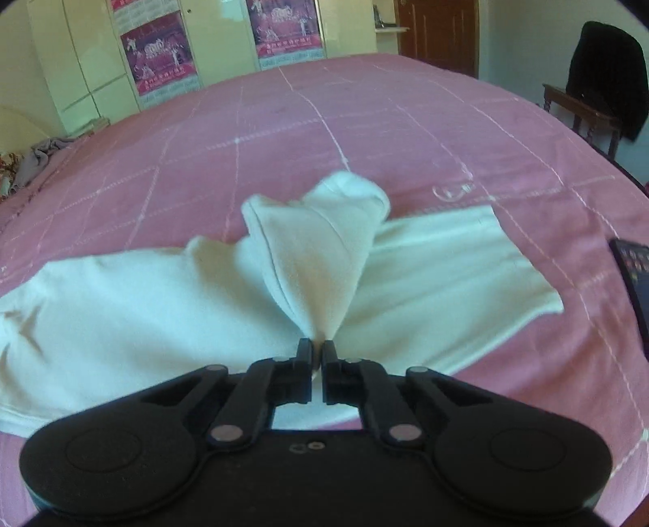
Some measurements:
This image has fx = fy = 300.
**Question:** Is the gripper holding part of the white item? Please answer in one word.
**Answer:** Yes

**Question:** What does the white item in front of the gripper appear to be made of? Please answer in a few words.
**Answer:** Soft fabric

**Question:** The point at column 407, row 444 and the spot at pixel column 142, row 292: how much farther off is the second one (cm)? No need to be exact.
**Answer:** around 21 cm

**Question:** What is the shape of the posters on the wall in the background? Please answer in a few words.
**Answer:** Rectangular

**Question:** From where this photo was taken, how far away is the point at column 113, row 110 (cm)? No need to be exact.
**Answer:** around 135 cm

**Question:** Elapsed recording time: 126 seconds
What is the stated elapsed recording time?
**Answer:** The stated elapsed recording time is 126 seconds.

